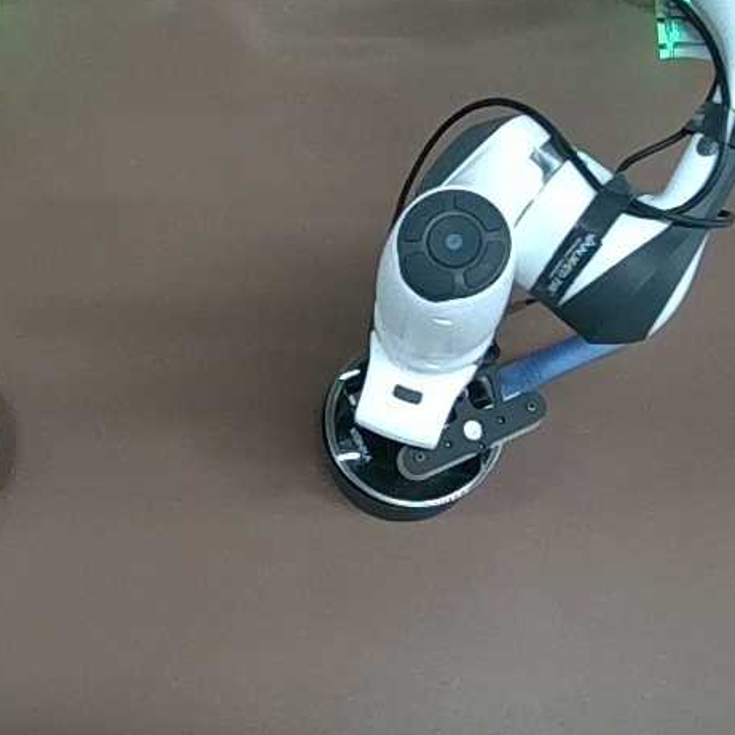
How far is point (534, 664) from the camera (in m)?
1.02
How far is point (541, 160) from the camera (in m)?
0.67
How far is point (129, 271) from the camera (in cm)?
115.9
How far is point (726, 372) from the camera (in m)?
1.12
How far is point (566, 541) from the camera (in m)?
1.06
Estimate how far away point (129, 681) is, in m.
1.02
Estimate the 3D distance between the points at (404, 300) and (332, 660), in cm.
50.0
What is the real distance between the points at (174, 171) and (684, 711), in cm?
79.0
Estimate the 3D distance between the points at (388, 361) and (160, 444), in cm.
41.5
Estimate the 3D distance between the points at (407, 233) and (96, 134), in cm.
69.2
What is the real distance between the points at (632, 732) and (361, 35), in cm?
83.3
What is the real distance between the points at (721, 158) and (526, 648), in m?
0.55
